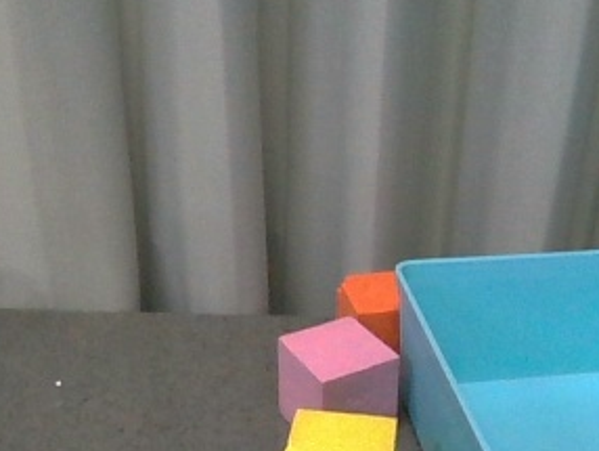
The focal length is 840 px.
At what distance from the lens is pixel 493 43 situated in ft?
2.192

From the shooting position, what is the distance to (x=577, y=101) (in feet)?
2.068

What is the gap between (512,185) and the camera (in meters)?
0.679

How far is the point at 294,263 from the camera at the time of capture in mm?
734

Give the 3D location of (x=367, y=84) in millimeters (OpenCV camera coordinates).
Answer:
(51, -104, 651)

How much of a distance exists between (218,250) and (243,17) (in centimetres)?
18.4

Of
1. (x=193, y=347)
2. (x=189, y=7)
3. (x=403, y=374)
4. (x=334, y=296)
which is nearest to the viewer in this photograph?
(x=403, y=374)

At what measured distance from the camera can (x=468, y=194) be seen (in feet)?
2.374

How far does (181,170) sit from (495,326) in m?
0.270

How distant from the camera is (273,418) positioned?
22.40 inches

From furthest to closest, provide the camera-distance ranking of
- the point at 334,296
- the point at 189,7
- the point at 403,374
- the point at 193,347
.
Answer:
the point at 334,296
the point at 193,347
the point at 189,7
the point at 403,374

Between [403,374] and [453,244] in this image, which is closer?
[403,374]

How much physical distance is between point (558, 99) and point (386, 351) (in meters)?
0.240

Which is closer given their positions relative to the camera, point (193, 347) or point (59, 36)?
point (59, 36)

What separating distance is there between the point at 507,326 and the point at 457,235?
6.27 inches

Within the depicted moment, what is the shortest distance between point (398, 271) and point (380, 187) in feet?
0.464

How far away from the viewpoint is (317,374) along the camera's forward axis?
50.8 cm

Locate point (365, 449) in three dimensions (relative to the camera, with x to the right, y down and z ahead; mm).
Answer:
(36, 120, 438)

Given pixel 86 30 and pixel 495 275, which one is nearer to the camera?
pixel 495 275

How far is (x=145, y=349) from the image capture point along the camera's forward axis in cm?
65.2

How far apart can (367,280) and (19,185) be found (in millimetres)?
285

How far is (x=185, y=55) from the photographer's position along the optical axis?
626 millimetres

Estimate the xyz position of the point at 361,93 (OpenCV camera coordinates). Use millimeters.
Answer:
(47, -99, 657)
